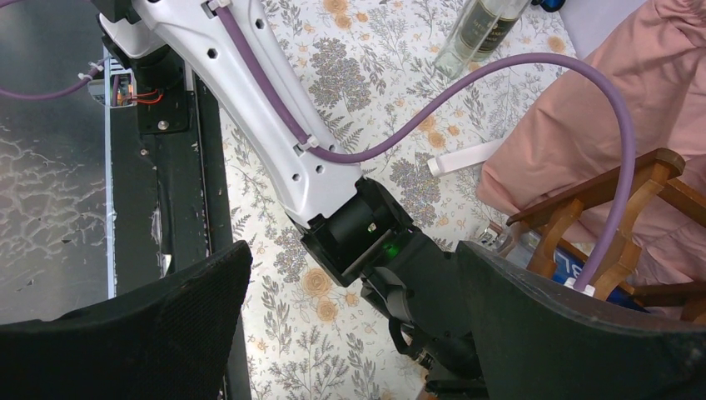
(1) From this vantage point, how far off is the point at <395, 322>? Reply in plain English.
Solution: Its depth is about 0.322 metres.
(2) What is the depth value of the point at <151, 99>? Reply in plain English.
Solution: That's 0.547 metres.
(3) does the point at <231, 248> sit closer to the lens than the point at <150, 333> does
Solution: no
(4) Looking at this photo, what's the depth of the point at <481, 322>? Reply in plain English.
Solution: I'd say 0.122 metres.
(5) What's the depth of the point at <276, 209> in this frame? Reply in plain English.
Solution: Roughly 0.539 metres from the viewpoint.
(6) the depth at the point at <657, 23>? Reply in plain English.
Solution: 0.290 metres or so.
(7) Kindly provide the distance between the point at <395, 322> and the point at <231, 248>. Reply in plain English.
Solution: That's roughly 0.226 metres.
